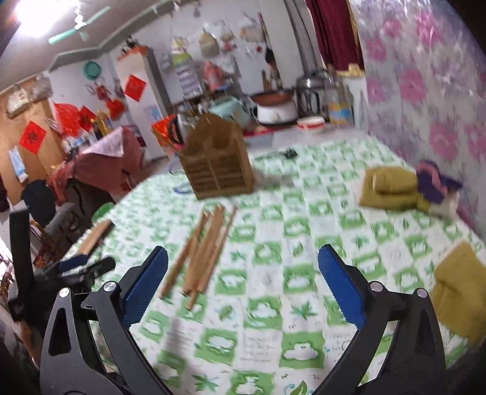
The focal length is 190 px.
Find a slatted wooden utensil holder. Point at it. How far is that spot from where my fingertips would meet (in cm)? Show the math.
Where the fingertips would meet: at (245, 245), depth ≈ 12.9 cm
Slatted wooden utensil holder: at (215, 162), depth ≈ 40.2 cm
Forward = object depth - fingertip depth = 40.2 - 12.9 = 27.3 cm
Right of the fingertips ≈ -6.3 cm
Down from the fingertips ≈ -10.6 cm
Straight-line distance = sqrt(forward^2 + right^2 + down^2) = sqrt(27.3^2 + (-6.3)^2 + (-10.6)^2) = 30.0 cm
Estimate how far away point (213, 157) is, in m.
0.393
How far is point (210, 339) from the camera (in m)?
0.161
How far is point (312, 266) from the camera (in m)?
0.219
